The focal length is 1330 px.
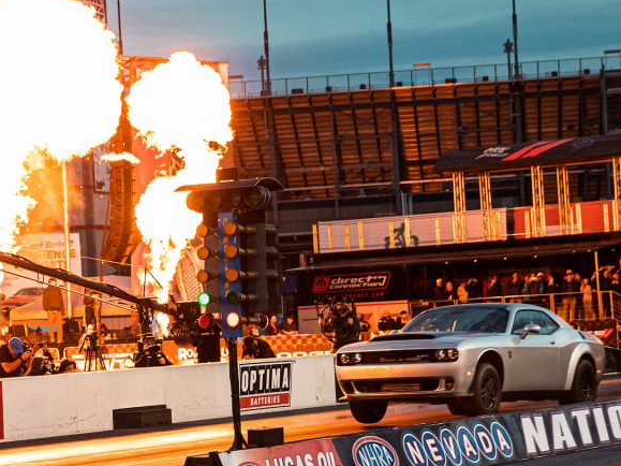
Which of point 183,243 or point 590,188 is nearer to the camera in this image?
point 183,243

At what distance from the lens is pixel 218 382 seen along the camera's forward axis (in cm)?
2278

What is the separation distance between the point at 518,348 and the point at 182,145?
3307cm

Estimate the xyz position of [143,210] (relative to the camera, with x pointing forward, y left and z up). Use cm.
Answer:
(5435, 688, 90)

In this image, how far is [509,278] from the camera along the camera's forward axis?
51.6 meters

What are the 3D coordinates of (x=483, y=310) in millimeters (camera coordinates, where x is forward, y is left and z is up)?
(18485, -2385, -1074)

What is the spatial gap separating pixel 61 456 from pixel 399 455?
585 cm

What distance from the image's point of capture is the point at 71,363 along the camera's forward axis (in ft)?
75.8

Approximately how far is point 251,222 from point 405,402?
550 cm

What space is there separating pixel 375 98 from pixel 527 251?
22129mm

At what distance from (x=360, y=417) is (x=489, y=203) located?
35579mm

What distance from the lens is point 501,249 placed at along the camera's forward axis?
170 feet

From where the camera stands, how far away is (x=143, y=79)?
47858 millimetres

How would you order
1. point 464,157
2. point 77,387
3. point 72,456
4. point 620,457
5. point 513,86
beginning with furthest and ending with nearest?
point 513,86 > point 464,157 > point 77,387 > point 72,456 > point 620,457

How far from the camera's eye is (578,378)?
62.7 ft

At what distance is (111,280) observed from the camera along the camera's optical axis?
55108 mm

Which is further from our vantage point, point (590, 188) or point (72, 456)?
point (590, 188)

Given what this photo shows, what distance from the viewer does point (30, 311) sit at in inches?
2019

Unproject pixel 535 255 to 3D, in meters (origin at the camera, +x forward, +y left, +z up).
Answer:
(50.27, -8.45, -0.82)

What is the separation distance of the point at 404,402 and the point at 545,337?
253 centimetres

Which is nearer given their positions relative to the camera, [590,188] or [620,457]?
[620,457]

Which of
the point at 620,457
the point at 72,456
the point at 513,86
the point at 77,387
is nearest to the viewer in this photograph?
the point at 620,457

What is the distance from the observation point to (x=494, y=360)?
17602 millimetres
